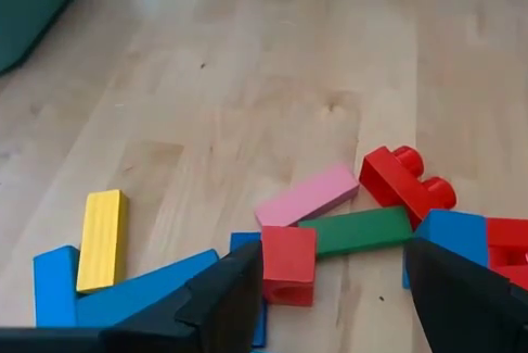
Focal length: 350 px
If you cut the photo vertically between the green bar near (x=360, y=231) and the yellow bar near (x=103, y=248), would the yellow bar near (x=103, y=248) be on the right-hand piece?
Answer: no
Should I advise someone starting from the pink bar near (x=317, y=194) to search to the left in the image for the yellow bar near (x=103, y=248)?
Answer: yes
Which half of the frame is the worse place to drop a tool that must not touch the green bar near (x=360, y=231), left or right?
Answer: right
